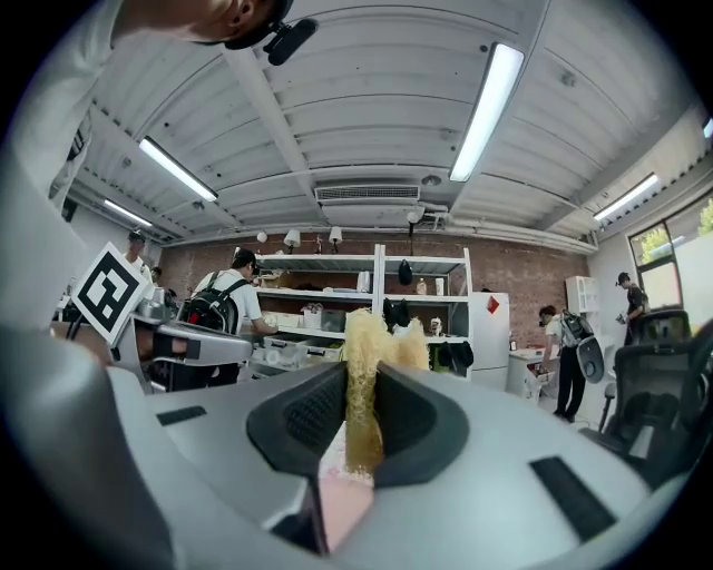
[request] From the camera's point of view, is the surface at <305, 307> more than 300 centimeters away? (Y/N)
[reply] N
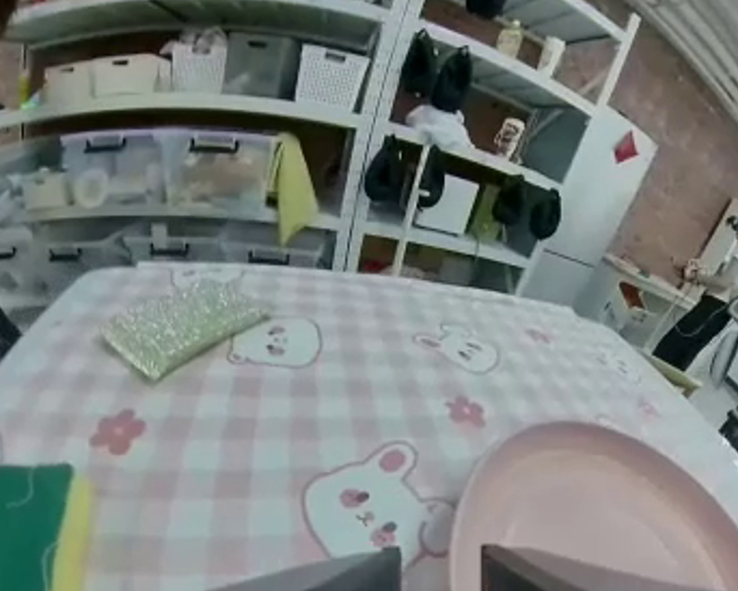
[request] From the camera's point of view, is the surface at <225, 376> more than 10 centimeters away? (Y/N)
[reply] Y
